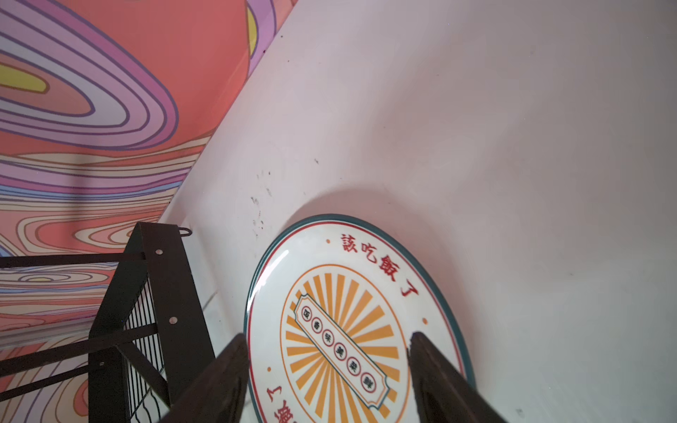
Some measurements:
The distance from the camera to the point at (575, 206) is 4.9 inches.
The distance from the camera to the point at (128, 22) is 10.6 inches.
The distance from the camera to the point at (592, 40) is 5.0 inches.
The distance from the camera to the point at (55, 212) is 16.6 inches.
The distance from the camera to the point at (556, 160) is 5.1 inches.
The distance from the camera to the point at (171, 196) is 19.2 inches.
